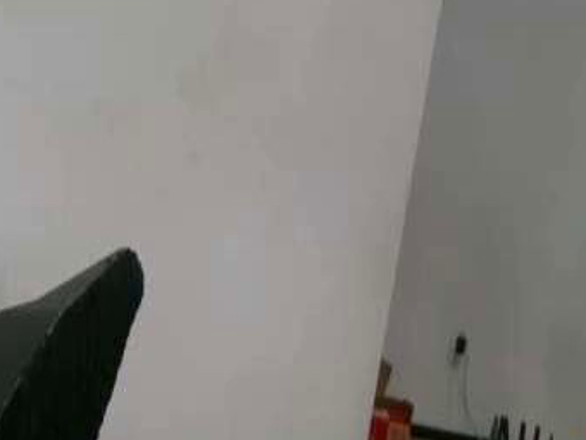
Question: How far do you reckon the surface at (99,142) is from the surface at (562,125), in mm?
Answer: 2721 millimeters

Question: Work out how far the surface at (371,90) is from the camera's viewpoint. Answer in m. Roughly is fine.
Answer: 0.48 meters

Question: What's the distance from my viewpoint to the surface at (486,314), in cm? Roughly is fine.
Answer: 263 centimeters

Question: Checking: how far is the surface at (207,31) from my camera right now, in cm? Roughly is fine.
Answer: 44 centimeters

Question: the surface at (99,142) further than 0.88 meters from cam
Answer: no

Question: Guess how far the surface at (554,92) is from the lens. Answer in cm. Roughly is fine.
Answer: 269 centimeters

